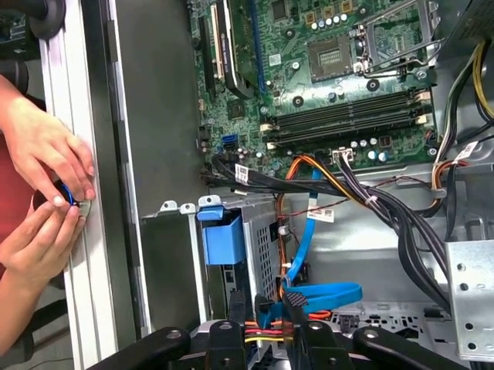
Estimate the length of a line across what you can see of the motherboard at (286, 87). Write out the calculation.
Physical size ≈ 24.7 cm
Edges: (198, 89), (430, 85)
Size in pixels = √((430 - 198)² + (89 - 85)²) = 232 px
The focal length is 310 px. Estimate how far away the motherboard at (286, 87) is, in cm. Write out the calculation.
Distance = focal length × physical size / size in pixels = 310 × 24.7 / 232 = 33.0 cm
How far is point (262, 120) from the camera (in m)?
0.323
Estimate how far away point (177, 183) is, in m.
0.303
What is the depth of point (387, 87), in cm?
29.5
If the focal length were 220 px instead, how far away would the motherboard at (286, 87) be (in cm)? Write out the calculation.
Distance = focal length × physical size / size in pixels = 220 × 24.7 / 232 = 23.4 cm
